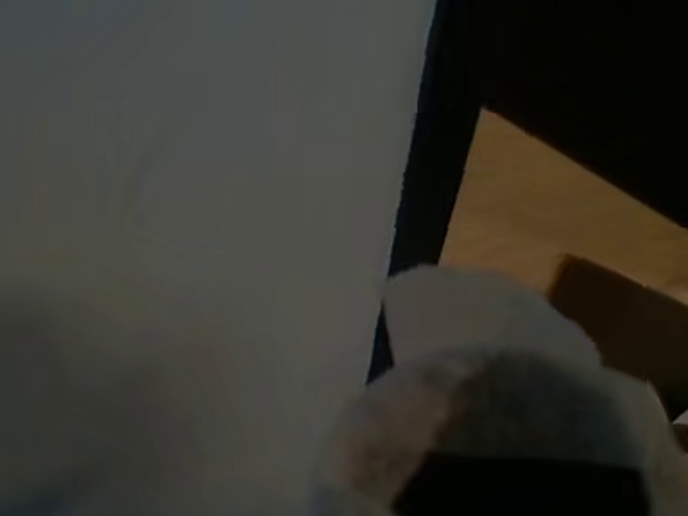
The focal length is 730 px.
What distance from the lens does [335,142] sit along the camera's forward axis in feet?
0.96

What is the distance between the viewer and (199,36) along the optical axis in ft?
0.76

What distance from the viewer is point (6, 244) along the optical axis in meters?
0.26

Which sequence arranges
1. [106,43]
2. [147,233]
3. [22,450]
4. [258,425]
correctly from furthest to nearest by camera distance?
[258,425], [22,450], [147,233], [106,43]

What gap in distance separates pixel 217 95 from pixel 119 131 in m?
0.03

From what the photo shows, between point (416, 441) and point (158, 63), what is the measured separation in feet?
0.59

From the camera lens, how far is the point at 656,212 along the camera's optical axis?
3.498 feet

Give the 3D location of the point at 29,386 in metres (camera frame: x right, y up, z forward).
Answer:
(-0.135, -0.056, 0.325)

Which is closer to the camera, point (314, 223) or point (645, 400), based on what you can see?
point (645, 400)

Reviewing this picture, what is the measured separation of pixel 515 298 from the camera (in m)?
0.12

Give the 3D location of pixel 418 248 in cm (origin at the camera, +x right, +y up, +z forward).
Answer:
(3.9, 0.5, 37.6)

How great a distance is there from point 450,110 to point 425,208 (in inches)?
2.31

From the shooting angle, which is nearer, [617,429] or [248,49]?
[617,429]

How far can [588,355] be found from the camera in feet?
0.37

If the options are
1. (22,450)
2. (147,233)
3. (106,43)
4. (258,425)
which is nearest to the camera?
(106,43)

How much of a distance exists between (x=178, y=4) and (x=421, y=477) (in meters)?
0.18

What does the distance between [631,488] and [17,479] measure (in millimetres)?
364

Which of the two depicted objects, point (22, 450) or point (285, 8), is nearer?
point (285, 8)

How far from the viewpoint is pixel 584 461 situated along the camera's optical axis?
0.09 meters

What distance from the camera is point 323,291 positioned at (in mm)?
375

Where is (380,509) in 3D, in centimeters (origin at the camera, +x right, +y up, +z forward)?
(0.4, -2.8, 7.8)

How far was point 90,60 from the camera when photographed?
0.732 ft
